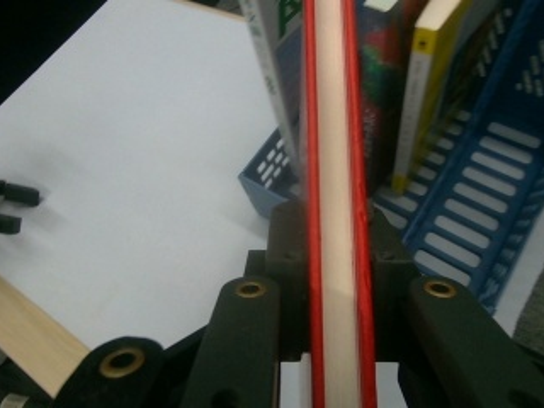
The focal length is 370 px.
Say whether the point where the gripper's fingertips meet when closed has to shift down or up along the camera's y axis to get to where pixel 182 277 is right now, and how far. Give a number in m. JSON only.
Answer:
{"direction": "down", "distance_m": 0.079}

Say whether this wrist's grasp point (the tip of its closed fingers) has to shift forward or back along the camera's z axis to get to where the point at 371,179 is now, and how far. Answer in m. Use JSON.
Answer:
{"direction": "forward", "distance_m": 0.273}

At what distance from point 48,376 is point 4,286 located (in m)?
0.145

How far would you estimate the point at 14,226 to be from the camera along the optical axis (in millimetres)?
446

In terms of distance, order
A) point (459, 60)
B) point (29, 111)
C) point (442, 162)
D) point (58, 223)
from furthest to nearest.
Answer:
point (29, 111), point (58, 223), point (442, 162), point (459, 60)

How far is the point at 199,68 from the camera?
572 mm

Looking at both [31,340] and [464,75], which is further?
[31,340]

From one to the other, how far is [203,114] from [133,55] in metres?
0.193

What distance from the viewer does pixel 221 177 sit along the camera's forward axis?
18.86 inches

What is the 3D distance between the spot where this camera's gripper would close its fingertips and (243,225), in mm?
336

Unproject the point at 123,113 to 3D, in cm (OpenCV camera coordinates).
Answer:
(-22.2, -13.6, 56.2)

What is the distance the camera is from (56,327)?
458mm

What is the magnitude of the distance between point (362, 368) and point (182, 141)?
48.3 centimetres

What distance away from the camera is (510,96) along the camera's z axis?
15.79 inches

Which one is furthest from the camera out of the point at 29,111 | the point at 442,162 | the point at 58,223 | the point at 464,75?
the point at 29,111

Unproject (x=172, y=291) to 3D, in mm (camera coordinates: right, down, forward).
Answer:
(-113, 100, 427)

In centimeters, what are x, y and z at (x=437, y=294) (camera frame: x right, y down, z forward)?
(3.1, 1.7, 6.7)

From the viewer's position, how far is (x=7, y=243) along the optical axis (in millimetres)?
500

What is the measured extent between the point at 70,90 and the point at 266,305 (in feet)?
2.168

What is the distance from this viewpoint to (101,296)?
0.442m

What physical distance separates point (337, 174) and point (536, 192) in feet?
1.161

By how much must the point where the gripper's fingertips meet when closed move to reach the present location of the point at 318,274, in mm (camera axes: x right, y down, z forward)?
(-4, 8, -37)

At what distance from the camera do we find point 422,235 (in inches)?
15.47

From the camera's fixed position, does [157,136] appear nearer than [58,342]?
No

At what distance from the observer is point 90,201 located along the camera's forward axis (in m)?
0.504

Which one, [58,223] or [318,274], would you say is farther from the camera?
[58,223]

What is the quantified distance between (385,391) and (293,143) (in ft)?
0.851
